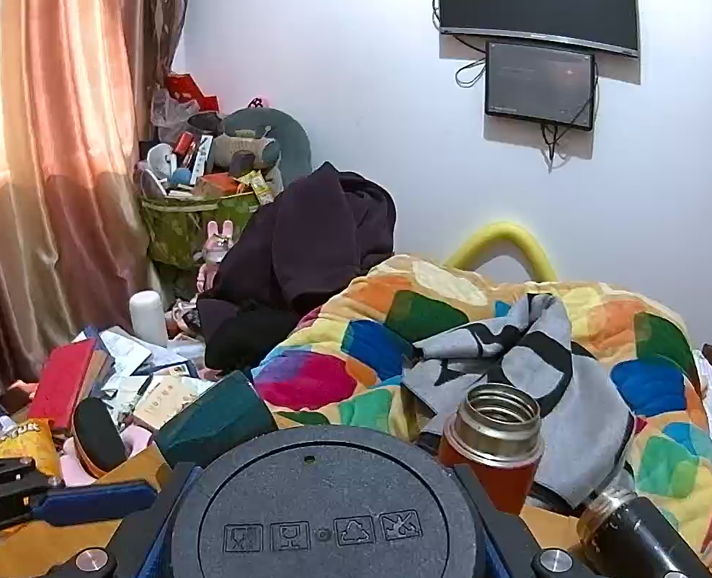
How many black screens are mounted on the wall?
There are two black screens on the wall.

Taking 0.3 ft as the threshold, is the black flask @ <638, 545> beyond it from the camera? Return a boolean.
true

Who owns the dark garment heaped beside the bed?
The photo can't show who owns it.

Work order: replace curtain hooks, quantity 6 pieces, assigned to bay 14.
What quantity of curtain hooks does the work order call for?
6 pieces

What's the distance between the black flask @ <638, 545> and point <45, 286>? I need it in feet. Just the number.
6.2

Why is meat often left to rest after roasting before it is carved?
Resting helps the meat hold on to its juices when it is cut.

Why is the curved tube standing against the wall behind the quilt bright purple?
It isn't purple; it's yellow.

